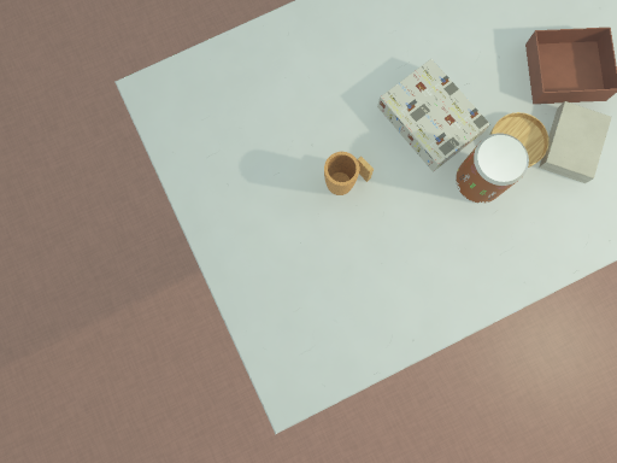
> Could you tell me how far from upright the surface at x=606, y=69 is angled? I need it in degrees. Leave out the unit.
2
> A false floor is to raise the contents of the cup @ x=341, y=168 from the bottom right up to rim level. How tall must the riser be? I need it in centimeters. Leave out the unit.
7.2
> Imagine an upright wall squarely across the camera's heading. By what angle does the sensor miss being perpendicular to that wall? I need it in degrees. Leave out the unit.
11
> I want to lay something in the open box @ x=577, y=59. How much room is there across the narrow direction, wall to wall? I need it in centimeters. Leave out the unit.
10.0
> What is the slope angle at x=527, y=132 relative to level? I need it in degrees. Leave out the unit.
0
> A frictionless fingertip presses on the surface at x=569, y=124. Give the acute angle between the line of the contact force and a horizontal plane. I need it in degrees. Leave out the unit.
90
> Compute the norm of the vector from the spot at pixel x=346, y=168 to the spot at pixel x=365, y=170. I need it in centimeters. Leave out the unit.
3.4
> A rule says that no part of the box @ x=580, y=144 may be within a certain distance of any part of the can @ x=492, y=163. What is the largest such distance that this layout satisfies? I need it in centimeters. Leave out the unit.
5.7
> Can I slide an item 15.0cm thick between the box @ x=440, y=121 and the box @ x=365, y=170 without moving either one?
No
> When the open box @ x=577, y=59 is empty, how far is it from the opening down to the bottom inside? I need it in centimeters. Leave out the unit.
4.0
